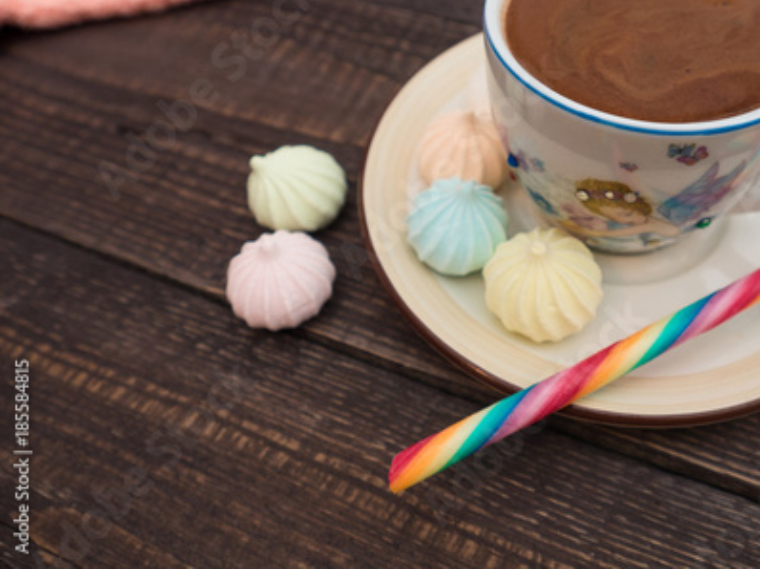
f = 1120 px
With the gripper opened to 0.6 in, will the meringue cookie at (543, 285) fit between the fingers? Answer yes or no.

no

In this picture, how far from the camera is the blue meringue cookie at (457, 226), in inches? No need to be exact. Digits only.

13

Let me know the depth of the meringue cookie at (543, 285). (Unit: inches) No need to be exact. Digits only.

12

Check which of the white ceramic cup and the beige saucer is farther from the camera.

beige saucer

